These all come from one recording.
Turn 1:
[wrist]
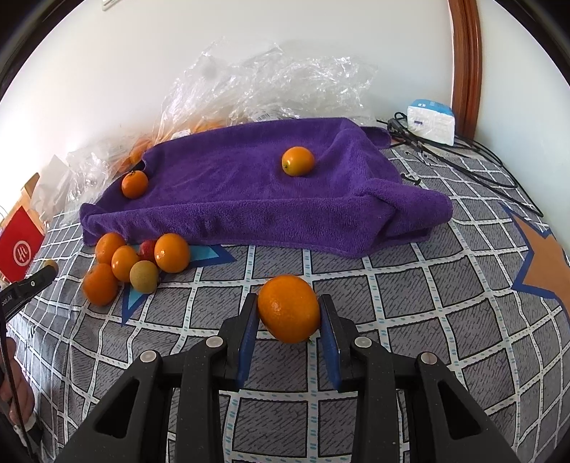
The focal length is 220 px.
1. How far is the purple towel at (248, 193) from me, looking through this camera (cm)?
22.2
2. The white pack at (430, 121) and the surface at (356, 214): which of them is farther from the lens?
white pack at (430, 121)
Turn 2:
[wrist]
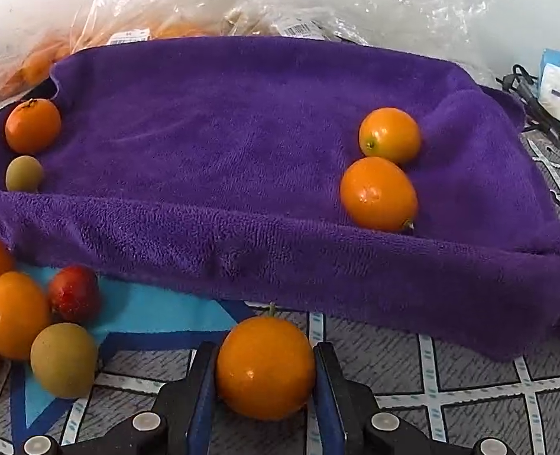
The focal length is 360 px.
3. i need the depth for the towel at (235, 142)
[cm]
20.5
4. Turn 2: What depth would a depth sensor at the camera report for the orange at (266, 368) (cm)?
9.5
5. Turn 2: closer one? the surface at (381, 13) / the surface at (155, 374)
surface at (155, 374)
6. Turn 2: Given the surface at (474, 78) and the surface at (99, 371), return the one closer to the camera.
surface at (99, 371)
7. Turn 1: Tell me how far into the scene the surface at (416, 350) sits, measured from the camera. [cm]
9.6
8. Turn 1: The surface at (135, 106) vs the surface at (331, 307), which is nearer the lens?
surface at (331, 307)
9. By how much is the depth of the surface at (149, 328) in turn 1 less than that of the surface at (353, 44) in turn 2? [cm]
12.4
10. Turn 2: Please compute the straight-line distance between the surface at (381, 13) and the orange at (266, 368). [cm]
35.5
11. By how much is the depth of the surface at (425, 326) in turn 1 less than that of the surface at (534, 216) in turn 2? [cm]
2.2
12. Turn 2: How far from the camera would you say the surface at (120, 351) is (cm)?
12.2
